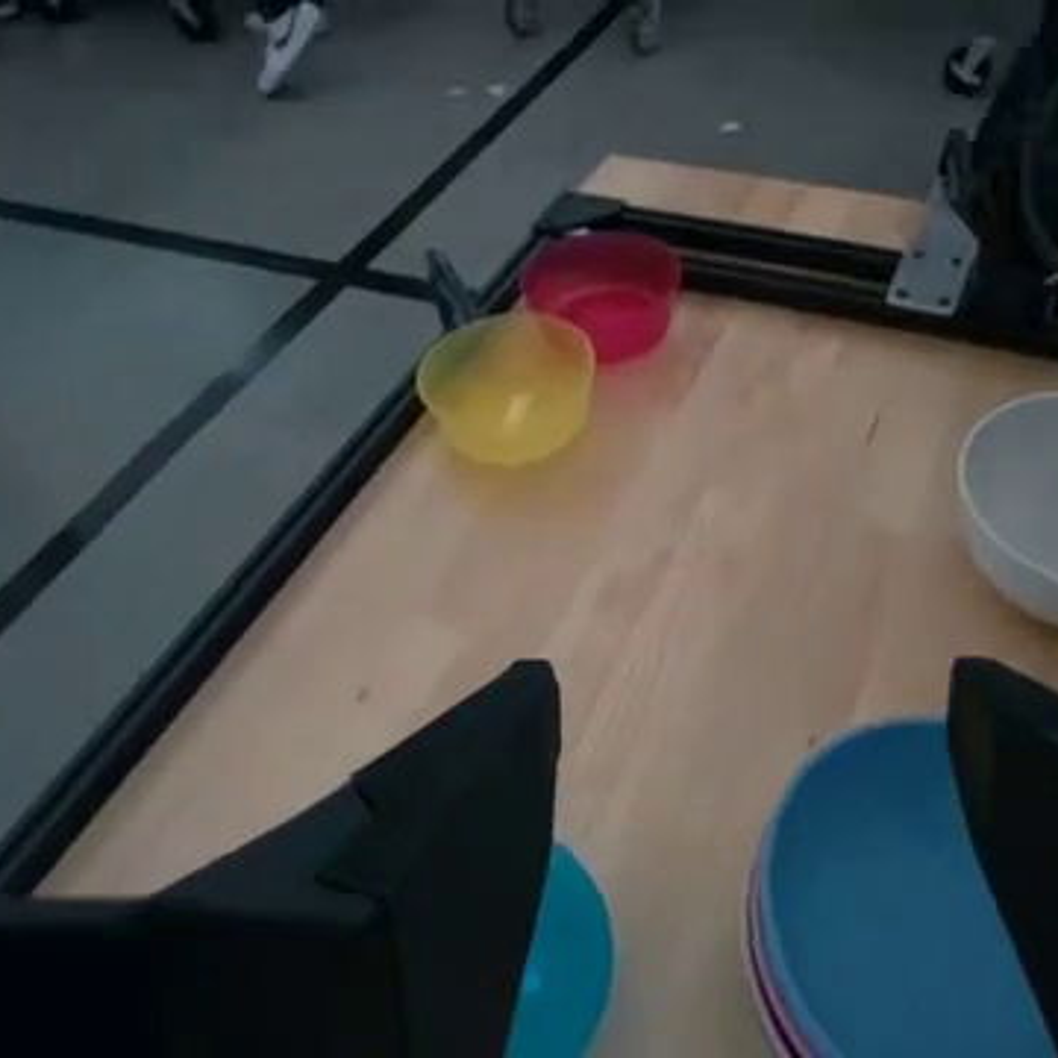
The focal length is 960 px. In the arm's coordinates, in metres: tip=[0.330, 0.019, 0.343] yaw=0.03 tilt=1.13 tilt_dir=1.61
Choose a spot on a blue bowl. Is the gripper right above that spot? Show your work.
Blue bowl: at (897, 980)
Spot straight below the gripper: below the image
Offset right in the image ≈ 0.068 m
Offset up in the image ≈ 0.065 m
Image right, in the arm's axes = (cos(yaw), sin(yaw)) = (cos(0.03), sin(0.03)) = (1.000, 0.030)
Image up, in the arm's axes = (-sin(yaw), cos(yaw)) = (-0.030, 1.000)
Move = offset right × image right + offset up × image up = 0.068 × (1.000, 0.030) + 0.065 × (-0.030, 1.000) = (0.066, 0.067) m
New position = tip + move = (0.330, 0.019) + (0.066, 0.067) = (0.396, 0.086) m
Length of the move = √(0.066² + 0.067²) = 0.094 m
Lined up (within 0.02 m)? 0.094 ≥ 0.02, so no
